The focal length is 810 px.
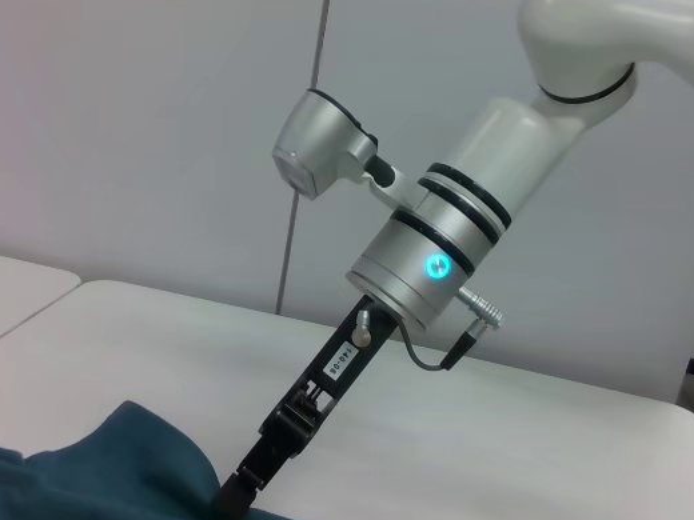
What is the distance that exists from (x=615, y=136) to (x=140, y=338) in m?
0.434

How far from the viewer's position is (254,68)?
0.717 metres

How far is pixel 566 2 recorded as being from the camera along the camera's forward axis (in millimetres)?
415

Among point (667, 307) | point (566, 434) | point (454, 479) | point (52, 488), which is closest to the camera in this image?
point (52, 488)

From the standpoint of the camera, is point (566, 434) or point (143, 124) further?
point (143, 124)

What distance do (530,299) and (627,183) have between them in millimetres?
132

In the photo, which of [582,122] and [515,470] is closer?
[582,122]

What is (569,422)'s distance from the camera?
26.25 inches

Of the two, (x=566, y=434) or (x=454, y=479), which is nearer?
(x=454, y=479)

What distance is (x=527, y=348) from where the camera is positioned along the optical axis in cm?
76.5

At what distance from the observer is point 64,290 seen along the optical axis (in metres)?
0.745

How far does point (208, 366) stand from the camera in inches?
25.58

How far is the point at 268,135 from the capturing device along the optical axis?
28.90 inches

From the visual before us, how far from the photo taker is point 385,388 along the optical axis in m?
0.666

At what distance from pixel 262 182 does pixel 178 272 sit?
0.128 meters

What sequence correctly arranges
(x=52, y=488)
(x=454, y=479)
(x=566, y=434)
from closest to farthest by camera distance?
(x=52, y=488), (x=454, y=479), (x=566, y=434)

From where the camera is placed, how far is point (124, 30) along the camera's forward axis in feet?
2.376

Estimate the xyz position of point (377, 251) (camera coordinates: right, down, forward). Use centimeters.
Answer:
(1.7, -0.5, 44.8)

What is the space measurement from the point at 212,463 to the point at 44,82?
1.376 feet

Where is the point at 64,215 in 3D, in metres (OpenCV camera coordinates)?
(-0.274, -0.044, 0.788)

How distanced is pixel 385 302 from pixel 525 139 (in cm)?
11.8

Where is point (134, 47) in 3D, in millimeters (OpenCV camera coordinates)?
(-191, -191, 728)

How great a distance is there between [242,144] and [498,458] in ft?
1.163
